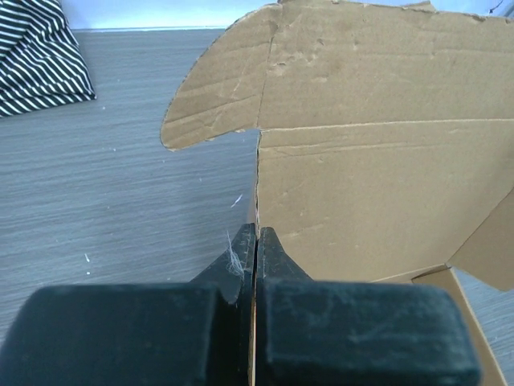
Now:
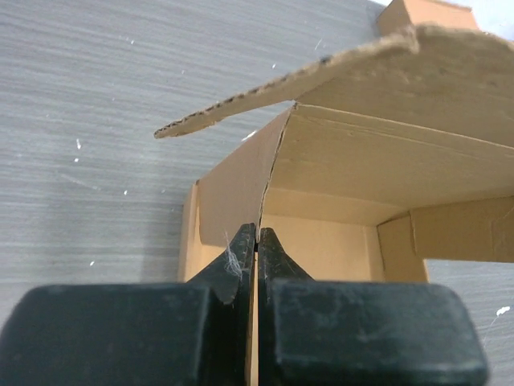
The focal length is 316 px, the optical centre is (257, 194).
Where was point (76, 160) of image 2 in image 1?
[88, 273]
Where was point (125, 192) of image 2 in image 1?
hidden
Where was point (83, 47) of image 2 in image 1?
[75, 169]
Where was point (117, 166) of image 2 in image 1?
[124, 267]
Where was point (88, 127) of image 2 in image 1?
[92, 240]
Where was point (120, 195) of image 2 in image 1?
hidden
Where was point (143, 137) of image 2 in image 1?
[141, 233]
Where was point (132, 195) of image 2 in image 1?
hidden
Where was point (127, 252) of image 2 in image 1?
hidden
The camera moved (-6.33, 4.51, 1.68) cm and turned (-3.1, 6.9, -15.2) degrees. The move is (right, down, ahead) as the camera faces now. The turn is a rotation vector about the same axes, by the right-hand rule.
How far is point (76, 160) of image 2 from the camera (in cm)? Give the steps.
In image 1: (88, 273)
Lens distortion: small
Without the rotation = (88, 273) rotated by (3.1, -6.9, 15.2) degrees = (23, 205)
Disparity in x = 23 - 76 = -53 px
Pixels from centre = 23 - 257 = -234 px
Depth = (focal length × move right - pixels from centre × move ahead) / disparity = (316 × (-6.33) - (-234) × 1.68) / (-53) = (-2000.28 - (-393.12)) / (-53) = -1607.16 / (-53) = 30.3 cm
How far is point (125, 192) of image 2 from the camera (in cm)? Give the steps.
In image 1: hidden, so can't triangulate
Estimated depth ≈ 31.1 cm
